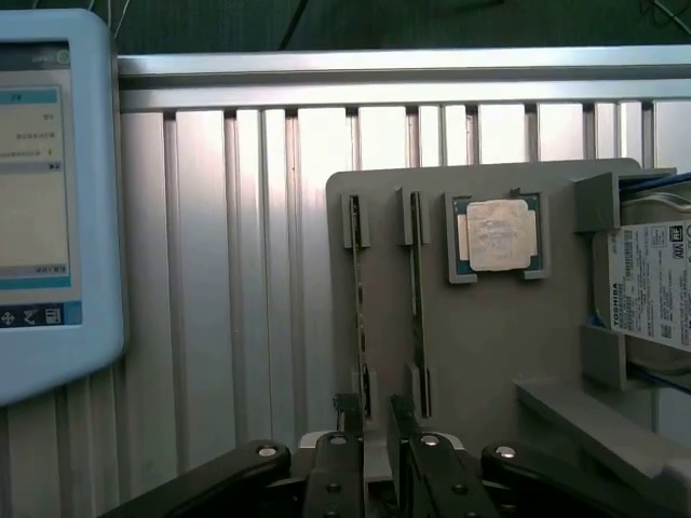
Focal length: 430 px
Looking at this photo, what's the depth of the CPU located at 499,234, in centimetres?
Around 26 centimetres.
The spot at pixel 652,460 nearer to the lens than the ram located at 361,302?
Yes.
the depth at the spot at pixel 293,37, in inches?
Around 43 inches.
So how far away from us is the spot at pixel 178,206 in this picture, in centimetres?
Around 28 centimetres.
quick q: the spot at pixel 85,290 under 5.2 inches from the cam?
No.
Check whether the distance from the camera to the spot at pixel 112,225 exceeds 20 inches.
No.
